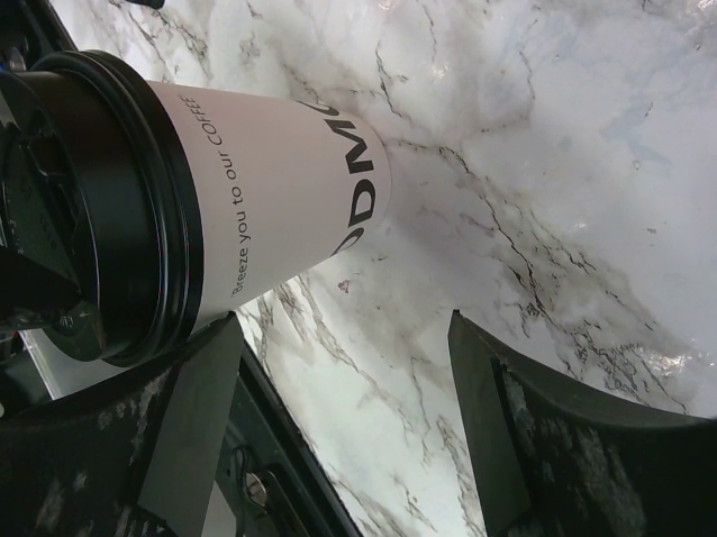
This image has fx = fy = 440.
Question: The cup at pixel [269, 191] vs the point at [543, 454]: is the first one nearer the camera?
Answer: Nope.

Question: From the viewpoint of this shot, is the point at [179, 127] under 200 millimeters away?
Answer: Yep.

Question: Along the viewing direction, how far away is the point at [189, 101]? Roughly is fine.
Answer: 12 centimeters.

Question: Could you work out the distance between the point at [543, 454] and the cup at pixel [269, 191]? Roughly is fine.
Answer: 10 centimeters.

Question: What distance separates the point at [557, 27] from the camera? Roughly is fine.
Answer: 14 centimeters.

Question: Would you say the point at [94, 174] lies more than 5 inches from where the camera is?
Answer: Nope.

